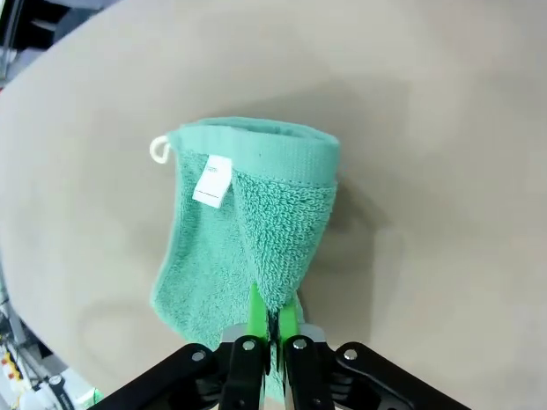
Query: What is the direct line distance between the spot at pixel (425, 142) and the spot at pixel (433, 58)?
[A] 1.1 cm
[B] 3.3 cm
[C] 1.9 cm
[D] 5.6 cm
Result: [D]
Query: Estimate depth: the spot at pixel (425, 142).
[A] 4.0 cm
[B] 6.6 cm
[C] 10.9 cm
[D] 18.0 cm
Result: [D]
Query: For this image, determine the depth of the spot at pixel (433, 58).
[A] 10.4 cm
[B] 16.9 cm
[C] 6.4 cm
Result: [B]
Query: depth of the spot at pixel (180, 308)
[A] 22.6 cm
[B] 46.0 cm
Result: [A]
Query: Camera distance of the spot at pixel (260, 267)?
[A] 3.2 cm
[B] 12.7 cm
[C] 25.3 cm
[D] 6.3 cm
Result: [B]
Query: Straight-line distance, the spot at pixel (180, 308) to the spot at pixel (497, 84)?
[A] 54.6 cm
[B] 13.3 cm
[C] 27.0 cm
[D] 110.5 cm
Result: [C]
